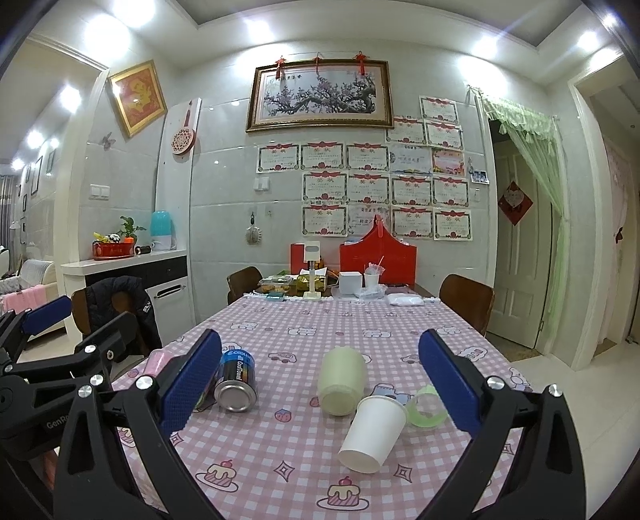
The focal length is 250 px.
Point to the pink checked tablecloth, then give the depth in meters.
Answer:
[280, 440], 0.275 meters

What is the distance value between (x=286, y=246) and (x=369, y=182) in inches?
25.73

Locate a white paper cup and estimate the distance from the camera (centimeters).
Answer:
[372, 432], 23.0 centimeters

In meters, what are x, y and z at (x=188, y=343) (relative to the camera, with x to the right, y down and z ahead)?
(-0.332, 0.208, 0.547)

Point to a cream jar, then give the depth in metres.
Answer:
(342, 380), 0.333 metres

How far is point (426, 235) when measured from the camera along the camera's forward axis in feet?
4.736

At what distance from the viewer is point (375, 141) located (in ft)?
4.630

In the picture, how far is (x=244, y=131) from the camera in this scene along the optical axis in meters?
1.496

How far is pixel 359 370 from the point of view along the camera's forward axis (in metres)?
0.371

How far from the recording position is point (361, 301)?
3.220 ft

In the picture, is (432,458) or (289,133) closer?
(432,458)

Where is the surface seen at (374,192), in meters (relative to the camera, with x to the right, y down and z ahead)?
(0.344, -0.426, 1.452)

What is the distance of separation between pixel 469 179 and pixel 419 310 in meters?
1.090

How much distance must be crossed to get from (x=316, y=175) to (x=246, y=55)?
4.161 feet

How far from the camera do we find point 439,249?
1.443 metres

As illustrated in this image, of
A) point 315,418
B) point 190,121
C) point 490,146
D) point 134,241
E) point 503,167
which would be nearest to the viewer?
point 315,418

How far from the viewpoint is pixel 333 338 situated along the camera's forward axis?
63.6 cm

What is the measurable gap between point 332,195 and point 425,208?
0.592 meters

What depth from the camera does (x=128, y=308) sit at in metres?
0.905

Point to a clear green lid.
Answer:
(426, 406)

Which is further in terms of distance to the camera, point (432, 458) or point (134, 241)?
point (134, 241)
